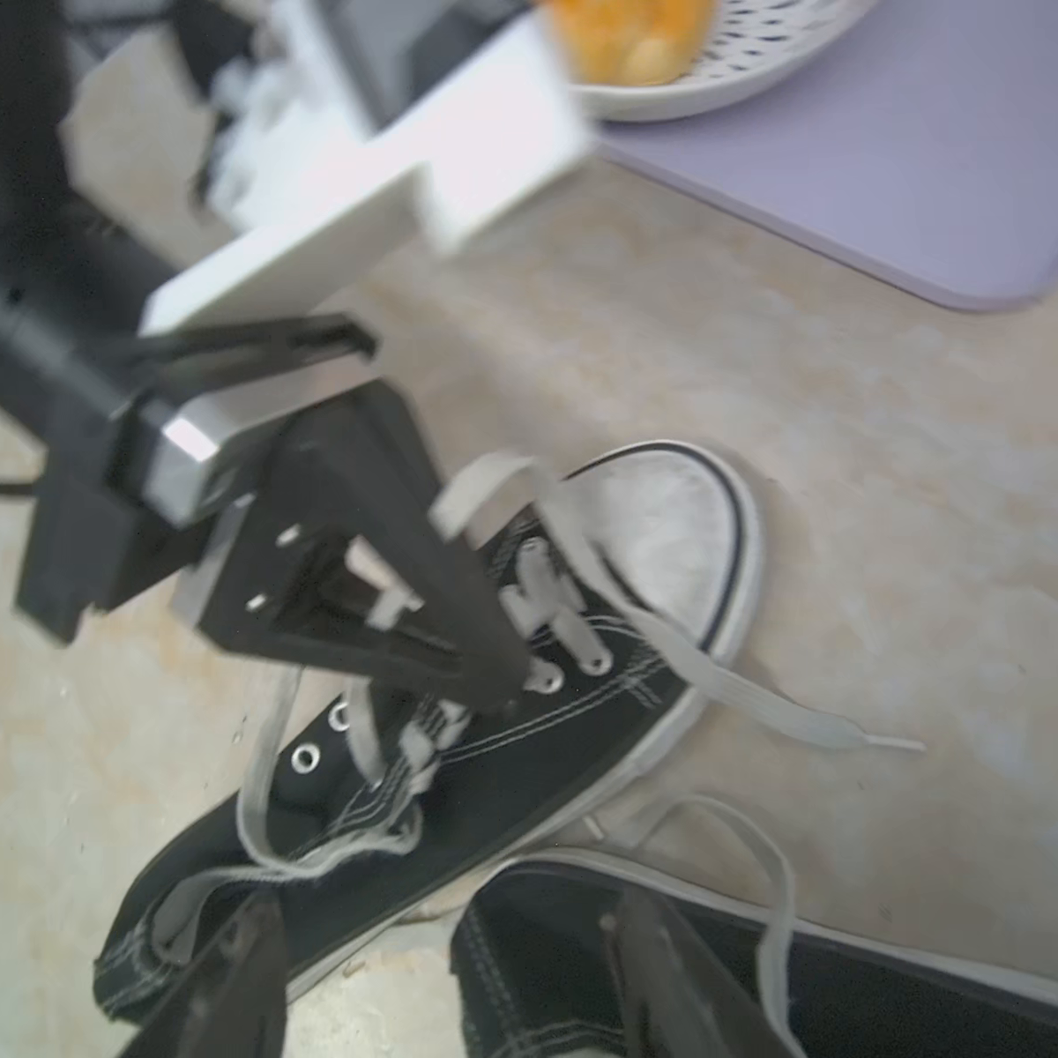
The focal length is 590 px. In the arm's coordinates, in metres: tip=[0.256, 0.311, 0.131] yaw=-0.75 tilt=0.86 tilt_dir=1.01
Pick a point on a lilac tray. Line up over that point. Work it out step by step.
Lilac tray: at (942, 156)
Spot straight below the gripper: (525, 859)
Offset right in the image ≈ 0.185 m
Offset up in the image ≈ 0.258 m
Image right, in the arm's axes = (cos(yaw), sin(yaw)) = (cos(-0.75), sin(-0.75)) = (0.732, -0.682)
Image up, in the arm's axes = (-sin(yaw), cos(yaw)) = (0.682, 0.732)
Move = offset right * image right + offset up * image up = 0.185 * (0.732, -0.682) + 0.258 * (0.682, 0.732) = (0.311, 0.063) m
Target = tip + move = (0.256, 0.311) + (0.311, 0.063) = (0.567, 0.374) m
Distance to move = sqrt(0.311^2 + 0.063^2) = 0.317 m
Already lined up (within 0.02 m)? 0.317 >= 0.02, so no
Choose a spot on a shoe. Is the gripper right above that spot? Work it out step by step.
Shoe: at (630, 597)
Spot straight below the gripper: (525, 859)
Offset right in the image ≈ 0.038 m
Offset up in the image ≈ 0.075 m
Image right, in the arm's axes = (cos(yaw), sin(yaw)) = (cos(-0.75), sin(-0.75)) = (0.732, -0.682)
Image up, in the arm's axes = (-sin(yaw), cos(yaw)) = (0.682, 0.732)
Move = offset right * image right + offset up * image up = 0.038 * (0.732, -0.682) + 0.075 * (0.682, 0.732) = (0.079, 0.029) m
Target = tip + move = (0.256, 0.311) + (0.079, 0.029) = (0.335, 0.340) m
Distance to move = sqrt(0.079^2 + 0.029^2) = 0.084 m
Lined up (within 0.02 m)? 0.084 >= 0.02, so no
